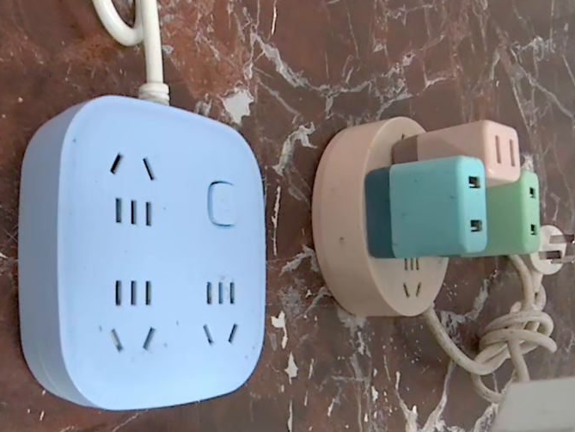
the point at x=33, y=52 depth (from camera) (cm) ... 19.4
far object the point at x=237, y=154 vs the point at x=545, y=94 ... point at x=545, y=94
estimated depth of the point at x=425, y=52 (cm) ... 44.4
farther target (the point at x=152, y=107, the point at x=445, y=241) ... point at x=445, y=241
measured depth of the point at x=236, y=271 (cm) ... 22.5
